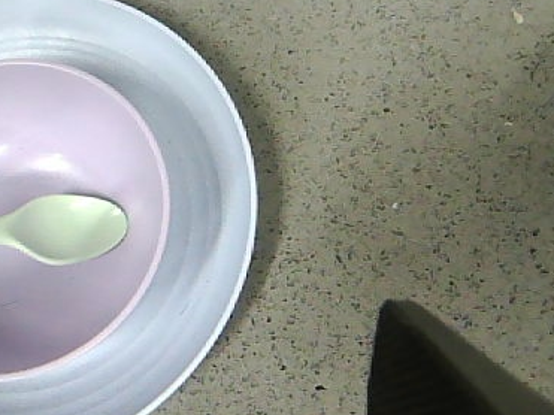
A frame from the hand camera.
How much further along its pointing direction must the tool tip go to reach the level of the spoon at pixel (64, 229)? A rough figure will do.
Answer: 20 cm
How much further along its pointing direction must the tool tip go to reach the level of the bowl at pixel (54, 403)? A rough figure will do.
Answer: 16 cm
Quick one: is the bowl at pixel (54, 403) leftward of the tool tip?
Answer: Yes
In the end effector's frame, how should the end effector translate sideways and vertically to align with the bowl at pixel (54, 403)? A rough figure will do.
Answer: Left by 5 cm, down by 14 cm
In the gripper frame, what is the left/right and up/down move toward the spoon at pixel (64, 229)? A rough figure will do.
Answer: Left by 5 cm, down by 8 cm
